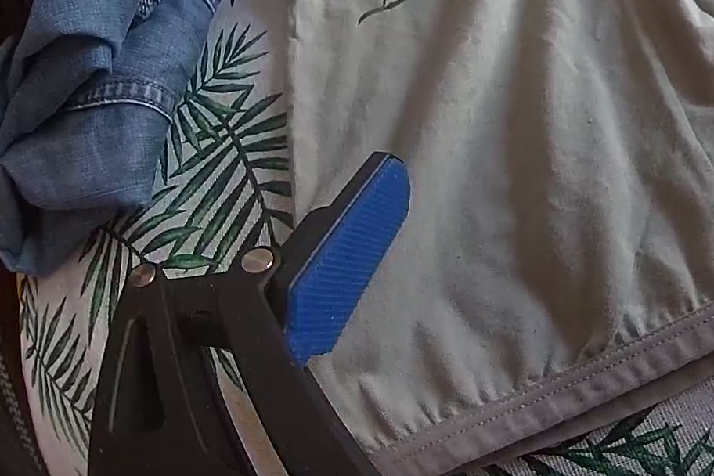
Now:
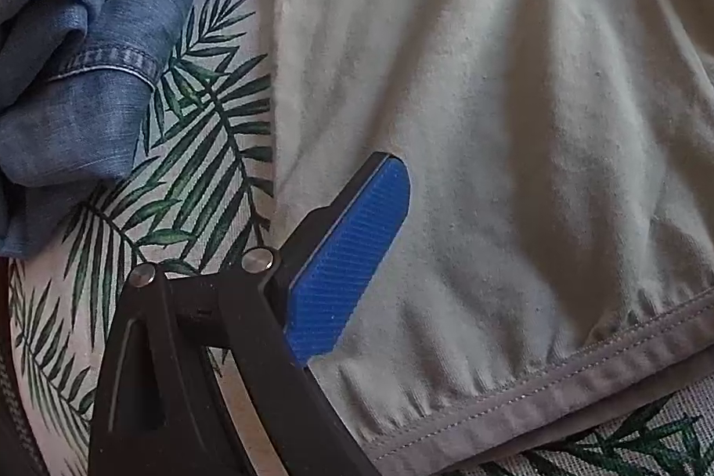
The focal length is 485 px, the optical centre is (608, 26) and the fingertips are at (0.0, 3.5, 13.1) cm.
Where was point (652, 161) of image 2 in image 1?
[638, 200]
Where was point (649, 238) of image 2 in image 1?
[634, 268]
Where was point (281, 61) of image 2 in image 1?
[296, 101]
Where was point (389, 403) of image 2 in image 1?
[405, 413]
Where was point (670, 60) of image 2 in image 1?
[655, 109]
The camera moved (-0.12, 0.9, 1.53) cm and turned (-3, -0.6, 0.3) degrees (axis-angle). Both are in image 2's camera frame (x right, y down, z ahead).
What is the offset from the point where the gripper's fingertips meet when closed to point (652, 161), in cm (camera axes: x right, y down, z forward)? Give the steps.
Match in image 1: (638, 200)
Lens distortion: too large to triangulate
Depth by eye ≈ 12.6 cm
Right of the camera = (x - centre x) · depth / focal length = (652 - 608) · 12.6 / 485 = 1.1 cm
Down from the camera = (y - centre y) · depth / focal length = (161 - 26) · 12.6 / 485 = 3.5 cm
Offset = (right, down, depth) - fingertips = (1.1, 3.5, 12.6) - (0.0, 3.5, 13.1) = (1.1, 0.0, -0.5) cm
Between the fingers? yes
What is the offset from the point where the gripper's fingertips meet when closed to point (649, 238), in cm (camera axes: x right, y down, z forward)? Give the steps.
Match in image 1: (634, 268)
Lens distortion: too large to triangulate
Depth by eye ≈ 11.2 cm
Right of the camera ≈ 1.0 cm
Down from the camera ≈ 5.3 cm
Offset = (right, down, depth) - fingertips = (1.0, 5.3, 11.2) - (0.0, 3.5, 13.1) = (1.0, 1.8, -1.9) cm
Between the fingers? maybe
